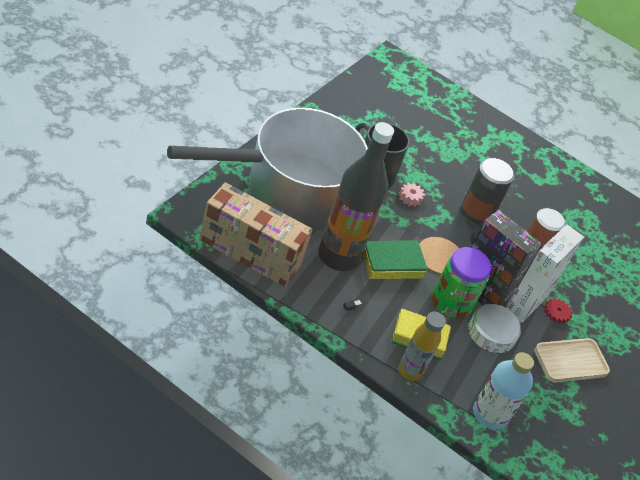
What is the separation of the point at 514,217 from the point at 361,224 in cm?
41.6

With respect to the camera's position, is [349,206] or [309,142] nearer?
[349,206]

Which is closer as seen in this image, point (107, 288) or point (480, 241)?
point (480, 241)

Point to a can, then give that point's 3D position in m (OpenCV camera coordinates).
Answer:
[486,190], at (0.303, -0.090, 1.881)

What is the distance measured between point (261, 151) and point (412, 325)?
15.55 inches

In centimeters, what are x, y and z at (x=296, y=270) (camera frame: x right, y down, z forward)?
(-4.0, 5.2, 176.7)

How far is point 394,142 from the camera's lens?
6.436 ft

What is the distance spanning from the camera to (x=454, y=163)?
2.057m

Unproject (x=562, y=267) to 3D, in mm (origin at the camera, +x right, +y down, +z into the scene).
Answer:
(415, 47, 1771)

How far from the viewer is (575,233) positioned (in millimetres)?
1748

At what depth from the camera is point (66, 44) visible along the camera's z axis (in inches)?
118.42

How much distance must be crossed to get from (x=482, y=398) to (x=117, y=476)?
57.3 cm

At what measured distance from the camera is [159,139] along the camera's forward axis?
2832 millimetres

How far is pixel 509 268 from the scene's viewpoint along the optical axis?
1.731 meters

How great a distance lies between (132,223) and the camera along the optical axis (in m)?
2.609

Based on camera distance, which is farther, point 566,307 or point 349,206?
point 566,307

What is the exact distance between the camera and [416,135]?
6.851 feet

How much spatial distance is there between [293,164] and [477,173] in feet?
1.123

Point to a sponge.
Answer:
[394,260]
